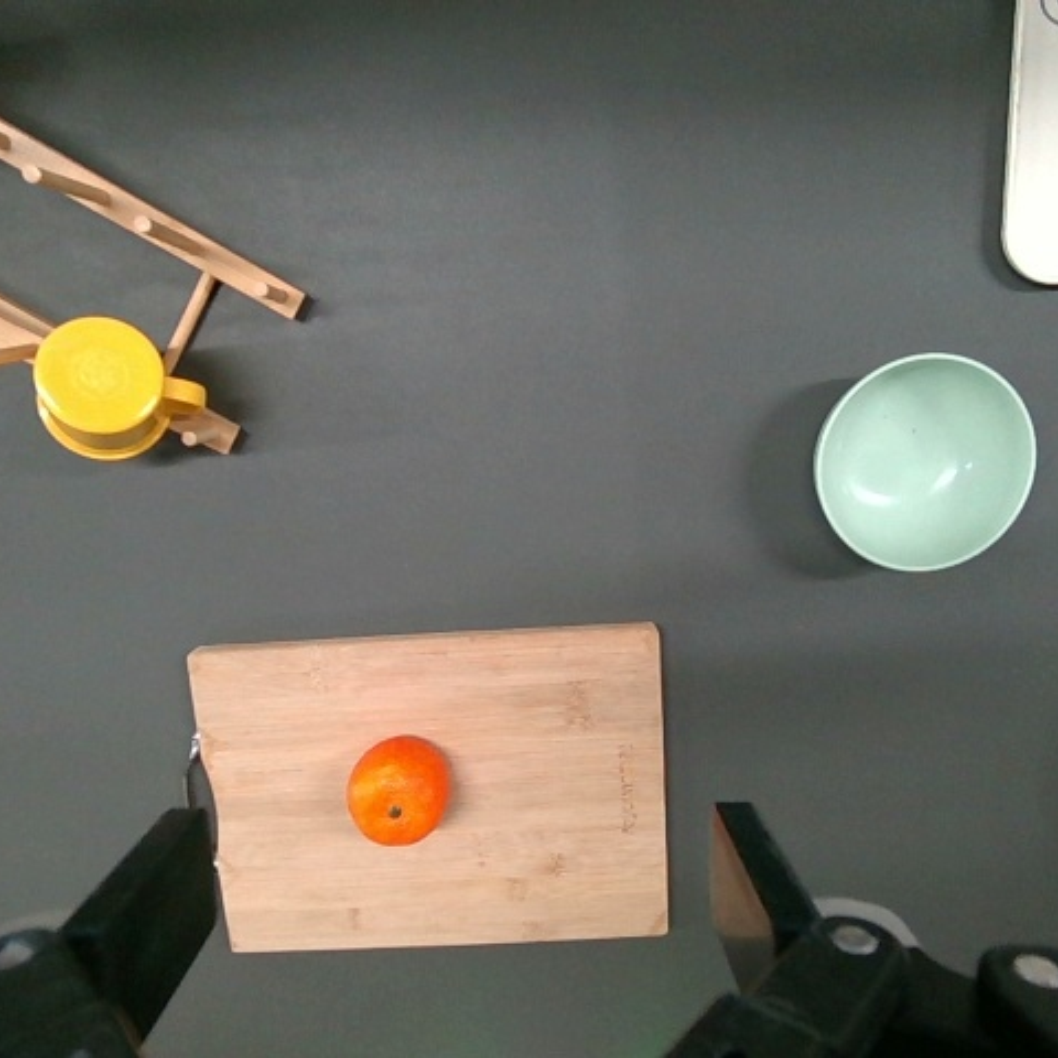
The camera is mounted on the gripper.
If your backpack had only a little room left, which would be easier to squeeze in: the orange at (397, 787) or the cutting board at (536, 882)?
The orange.
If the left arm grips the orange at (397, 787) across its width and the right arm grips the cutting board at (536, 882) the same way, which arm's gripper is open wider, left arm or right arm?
Right arm.
